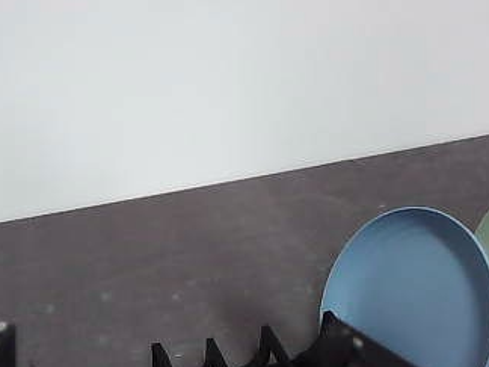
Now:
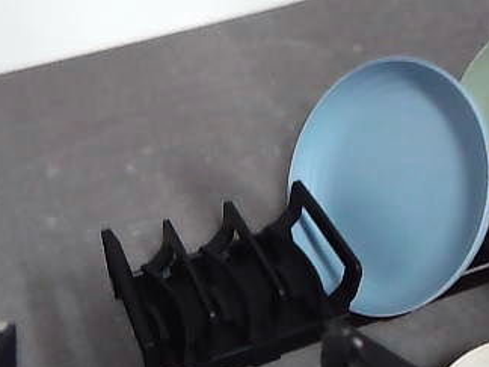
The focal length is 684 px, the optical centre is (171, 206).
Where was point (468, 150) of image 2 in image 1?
[478, 289]
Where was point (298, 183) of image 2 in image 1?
[328, 313]
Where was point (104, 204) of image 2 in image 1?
[151, 327]
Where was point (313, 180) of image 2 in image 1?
[342, 313]
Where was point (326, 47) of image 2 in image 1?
[354, 203]
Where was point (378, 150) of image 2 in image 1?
[400, 287]
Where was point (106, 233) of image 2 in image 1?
[155, 346]
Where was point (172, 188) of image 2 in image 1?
[213, 316]
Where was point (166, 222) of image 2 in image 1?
[209, 340]
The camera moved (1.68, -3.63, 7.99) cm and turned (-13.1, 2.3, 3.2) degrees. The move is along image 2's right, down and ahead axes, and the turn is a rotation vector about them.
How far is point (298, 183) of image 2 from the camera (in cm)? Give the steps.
Match in image 1: (328, 313)
Lens distortion: small
With the camera's turn undone = (328, 313) rotated by (13.1, -2.3, -3.2) degrees = (299, 147)
Parallax in y = 147 − 183 = -36 px
Pixels from centre = 147 − 206 = -59 px
Depth = (focal length × move down − pixels from centre × move ahead) ÷ parallax = (684 × (-3.63) − (-59) × 7.99) ÷ (-36) = (-2482.92 − (-471.41)) ÷ (-36) = -2011.51 ÷ (-36) = 55.9 cm
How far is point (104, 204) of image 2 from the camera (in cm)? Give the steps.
Match in image 1: (151, 327)
Lens distortion: small
With the camera's turn undone = (151, 327) rotated by (13.1, -2.3, -3.2) degrees = (126, 171)
Parallax in y = 171 − 204 = -33 px
Pixels from centre = 171 − 206 = -35 px
Depth = (focal length × move down − pixels from centre × move ahead) ÷ parallax = (684 × (-3.63) − (-35) × 7.99) ÷ (-33) = (-2482.92 − (-279.65)) ÷ (-33) = -2203.27 ÷ (-33) = 66.8 cm
